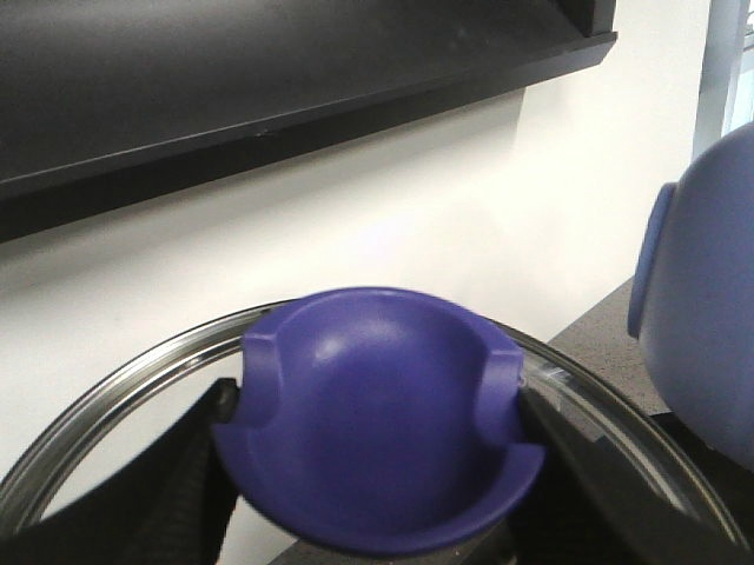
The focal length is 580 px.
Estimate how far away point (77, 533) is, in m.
0.064
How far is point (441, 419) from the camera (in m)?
0.112
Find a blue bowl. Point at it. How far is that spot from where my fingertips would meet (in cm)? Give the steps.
Where the fingertips would meet: at (375, 424), depth ≈ 11.6 cm
Blue bowl: at (372, 438), depth ≈ 11.1 cm
Forward = object depth - fingertip depth = 11.1 - 11.6 = -0.5 cm
Right of the fingertips ≈ -0.1 cm
Down from the fingertips ≈ 0.1 cm
Straight-line distance = √(forward² + right² + down²) = √((-0.5)² + (-0.1)² + 0.1²) = 0.5 cm
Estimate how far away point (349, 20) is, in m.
0.313
